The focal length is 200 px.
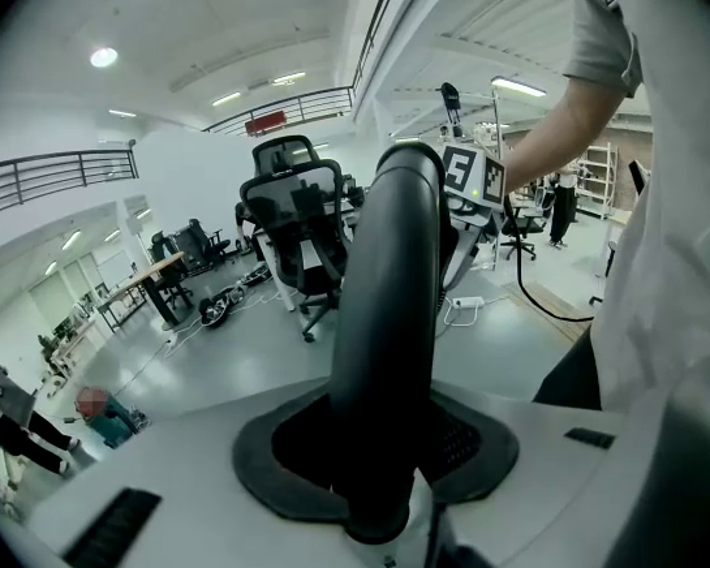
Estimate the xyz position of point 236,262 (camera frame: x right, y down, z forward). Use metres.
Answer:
(-2.528, -0.450, 3.881)

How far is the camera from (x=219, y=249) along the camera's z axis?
378.5 centimetres

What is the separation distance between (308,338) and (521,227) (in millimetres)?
2757

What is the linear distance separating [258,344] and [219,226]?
12.794 feet

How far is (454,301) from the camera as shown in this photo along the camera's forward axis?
1.35 meters

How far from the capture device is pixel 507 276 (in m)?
1.96

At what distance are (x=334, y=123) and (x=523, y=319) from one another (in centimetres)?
624.8

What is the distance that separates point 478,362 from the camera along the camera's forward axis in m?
0.91

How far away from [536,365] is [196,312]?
343.9 cm

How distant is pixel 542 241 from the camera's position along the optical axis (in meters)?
2.47

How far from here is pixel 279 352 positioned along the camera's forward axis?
52.97 inches

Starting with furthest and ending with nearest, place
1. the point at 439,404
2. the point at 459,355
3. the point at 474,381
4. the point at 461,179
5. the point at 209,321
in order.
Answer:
the point at 209,321, the point at 459,355, the point at 474,381, the point at 461,179, the point at 439,404

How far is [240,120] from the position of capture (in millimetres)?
4394

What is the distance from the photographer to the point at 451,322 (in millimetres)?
1220

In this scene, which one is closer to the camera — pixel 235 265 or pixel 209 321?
pixel 209 321

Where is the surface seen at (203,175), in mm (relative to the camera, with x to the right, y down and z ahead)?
(-3376, -2374, 3464)

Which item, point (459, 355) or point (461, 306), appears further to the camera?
point (461, 306)
